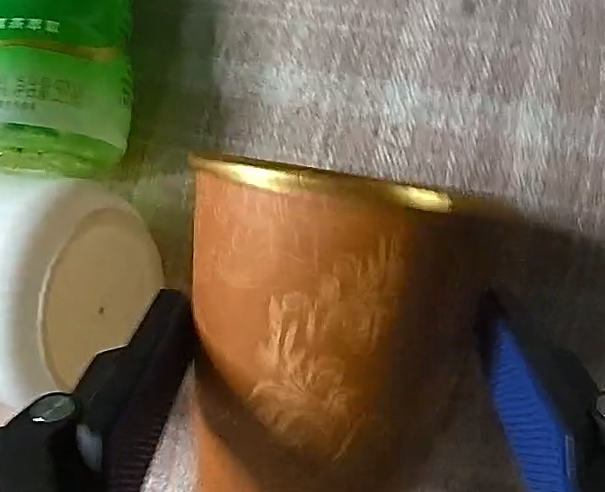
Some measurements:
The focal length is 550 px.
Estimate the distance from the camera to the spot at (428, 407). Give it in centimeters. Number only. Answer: 10.6
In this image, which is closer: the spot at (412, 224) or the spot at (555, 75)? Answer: spot at (412, 224)
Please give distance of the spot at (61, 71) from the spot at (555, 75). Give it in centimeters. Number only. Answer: 14.1
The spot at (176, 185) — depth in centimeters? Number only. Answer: 17.8
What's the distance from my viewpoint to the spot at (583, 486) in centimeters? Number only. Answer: 6.8
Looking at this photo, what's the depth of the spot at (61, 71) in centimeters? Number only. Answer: 13.8
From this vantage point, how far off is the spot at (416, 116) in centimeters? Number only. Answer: 15.4
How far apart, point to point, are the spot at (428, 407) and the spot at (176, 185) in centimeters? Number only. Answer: 11.1
